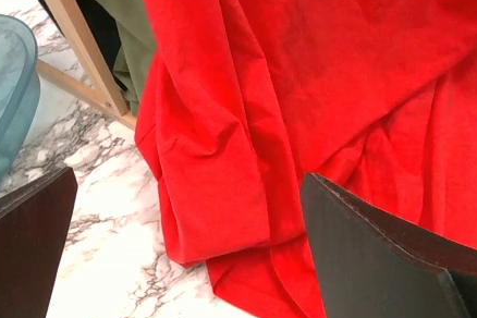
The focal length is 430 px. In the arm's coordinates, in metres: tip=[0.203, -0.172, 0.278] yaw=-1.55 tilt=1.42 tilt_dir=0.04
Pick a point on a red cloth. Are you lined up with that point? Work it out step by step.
Red cloth: pixel (344, 9)
Where the gripper would land if lowered straight down: (231, 306)
Error right in the image ≈ 0.113 m
Error up in the image ≈ 0.211 m
Image right, in the arm's axes = (cos(yaw), sin(yaw)) = (cos(-1.55), sin(-1.55)) = (0.021, -1.000)
Image up, in the arm's axes = (-sin(yaw), cos(yaw)) = (1.000, 0.021)
Move = error right * image right + error up * image up = 0.113 * (0.021, -1.000) + 0.211 * (1.000, 0.021) = (0.213, -0.109) m
Goal = tip + move = (0.203, -0.172) + (0.213, -0.109) = (0.416, -0.281) m
Length of the move = sqrt(0.213^2 + (-0.109)^2) = 0.239 m
Lined up (within 0.02 m)? 0.239 >= 0.02, so no
